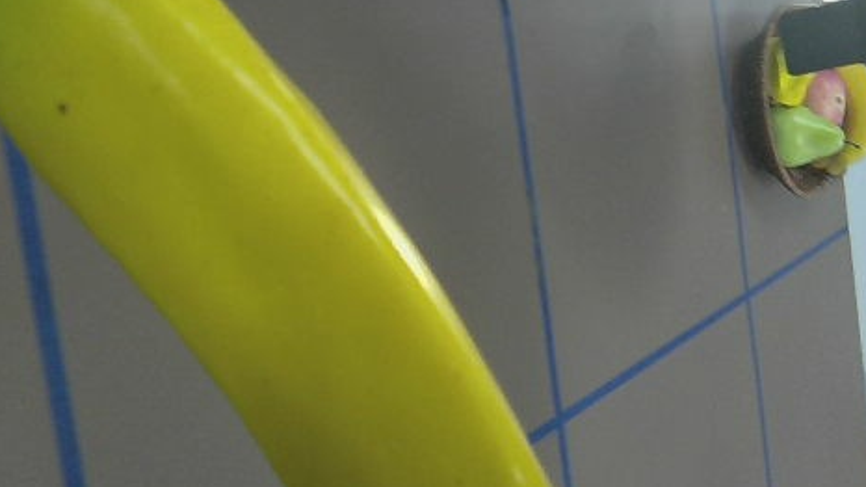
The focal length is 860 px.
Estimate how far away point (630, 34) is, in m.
0.823
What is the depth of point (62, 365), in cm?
40.0
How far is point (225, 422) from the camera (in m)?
0.464
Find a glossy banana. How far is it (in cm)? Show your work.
Pixel: (140, 99)
Edges: (160, 310), (357, 169)
Apparent size = √((357 - 160)² + (310 - 169)²) = 242 px
Real size ≈ 3.3 cm
Depth = focal length × real size / apparent size = 860 × 3.3 / 242 = 11.7 cm
